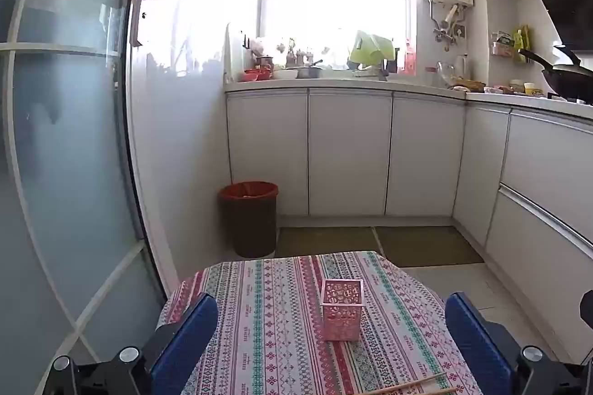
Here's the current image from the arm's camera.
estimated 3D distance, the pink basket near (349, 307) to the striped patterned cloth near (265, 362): 0.185 metres.
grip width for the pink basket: 0.069 metres.
